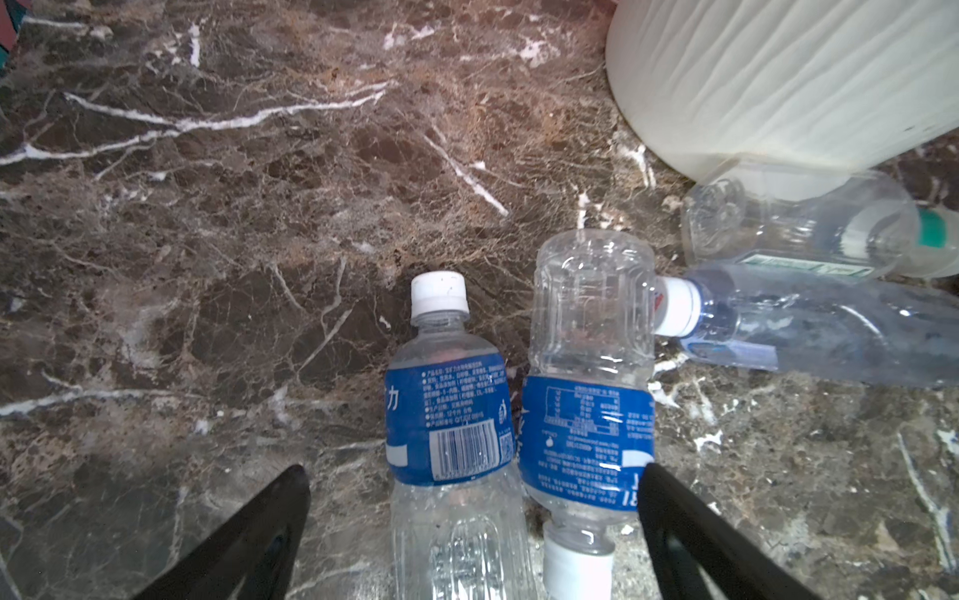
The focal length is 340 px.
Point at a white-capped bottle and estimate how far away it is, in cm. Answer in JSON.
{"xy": [461, 542], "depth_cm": 13.5}
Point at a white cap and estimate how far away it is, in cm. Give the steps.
Pixel: (437, 288)
Endpoints: (411, 295), (465, 291)
Apparent size = √((465 − 411)² + (295 − 291)²) = 54 px
Physical size ≈ 2.9 cm
Distance = focal length × physical size ÷ apparent size = 340 × 2.9 ÷ 54 = 18.3 cm
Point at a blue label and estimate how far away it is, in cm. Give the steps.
Pixel: (584, 423)
Endpoints: (520, 435), (653, 453)
Apparent size = √((653 − 520)² + (453 − 435)²) = 134 px
Physical size ≈ 5.7 cm
Distance = focal length × physical size ÷ apparent size = 340 × 5.7 ÷ 134 = 14.5 cm
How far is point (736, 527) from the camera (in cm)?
19.4
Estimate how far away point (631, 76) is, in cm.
24.2
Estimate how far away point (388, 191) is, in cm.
23.8
